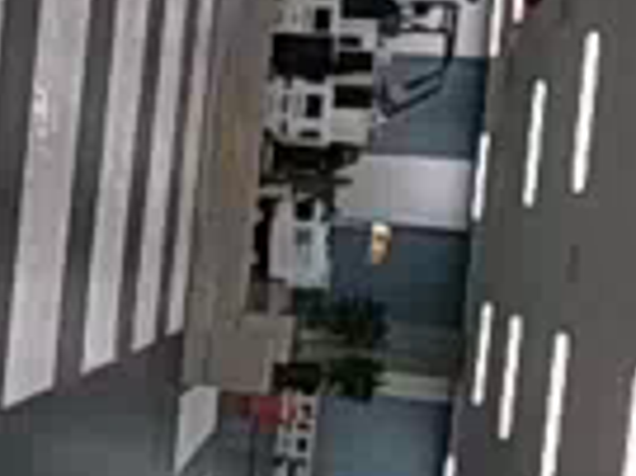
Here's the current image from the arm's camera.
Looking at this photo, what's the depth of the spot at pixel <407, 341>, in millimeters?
Somewhere near 12597 millimeters.
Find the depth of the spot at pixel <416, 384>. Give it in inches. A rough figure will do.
About 495 inches from the camera.
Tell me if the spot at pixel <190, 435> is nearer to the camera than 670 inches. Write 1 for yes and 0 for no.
1
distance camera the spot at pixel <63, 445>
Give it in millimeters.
About 3830 millimeters.
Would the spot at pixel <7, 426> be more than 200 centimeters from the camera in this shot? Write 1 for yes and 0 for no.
1
